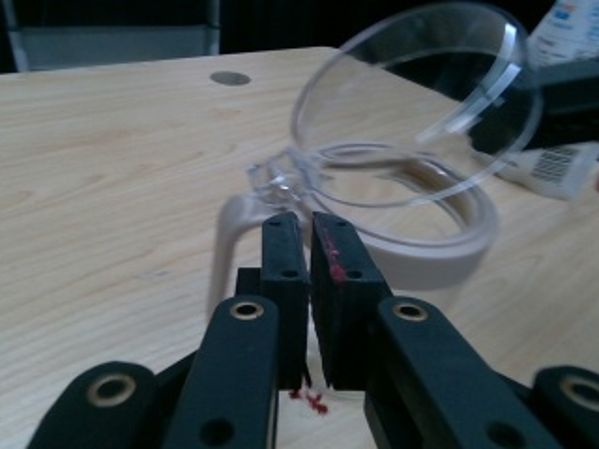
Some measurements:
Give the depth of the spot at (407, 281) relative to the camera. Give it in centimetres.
roughly 14 cm

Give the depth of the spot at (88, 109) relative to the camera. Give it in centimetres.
roughly 37 cm

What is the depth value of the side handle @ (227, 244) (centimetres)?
roughly 15 cm

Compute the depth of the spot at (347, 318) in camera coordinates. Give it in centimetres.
roughly 7 cm

